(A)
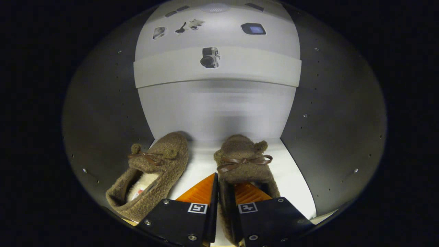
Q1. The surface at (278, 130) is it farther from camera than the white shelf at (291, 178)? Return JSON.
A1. {"value": true}

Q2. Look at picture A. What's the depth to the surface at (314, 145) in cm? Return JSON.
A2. {"value_cm": 14.6}

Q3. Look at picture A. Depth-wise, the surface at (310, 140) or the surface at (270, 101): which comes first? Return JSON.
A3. {"value": "surface at (310, 140)"}

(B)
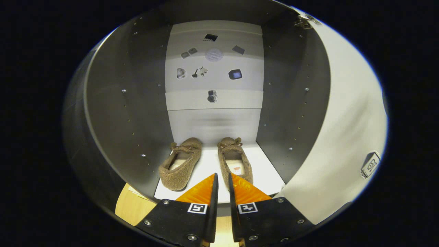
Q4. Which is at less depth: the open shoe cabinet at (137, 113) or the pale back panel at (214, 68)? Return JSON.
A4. {"value": "open shoe cabinet"}

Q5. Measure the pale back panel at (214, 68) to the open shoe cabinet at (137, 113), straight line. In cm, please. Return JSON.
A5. {"value_cm": 27.9}

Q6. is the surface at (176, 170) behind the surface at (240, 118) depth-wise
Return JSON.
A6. {"value": false}

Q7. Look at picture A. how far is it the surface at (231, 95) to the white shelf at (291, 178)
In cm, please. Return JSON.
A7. {"value_cm": 22.1}

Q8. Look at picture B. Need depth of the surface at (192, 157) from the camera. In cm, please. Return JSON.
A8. {"value_cm": 27.3}

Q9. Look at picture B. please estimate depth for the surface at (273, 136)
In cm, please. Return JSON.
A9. {"value_cm": 32.2}

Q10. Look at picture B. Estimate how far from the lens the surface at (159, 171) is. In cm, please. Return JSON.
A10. {"value_cm": 20.0}

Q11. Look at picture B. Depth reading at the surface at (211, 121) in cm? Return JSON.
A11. {"value_cm": 40.3}

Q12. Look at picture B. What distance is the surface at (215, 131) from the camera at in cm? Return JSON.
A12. {"value_cm": 42.3}

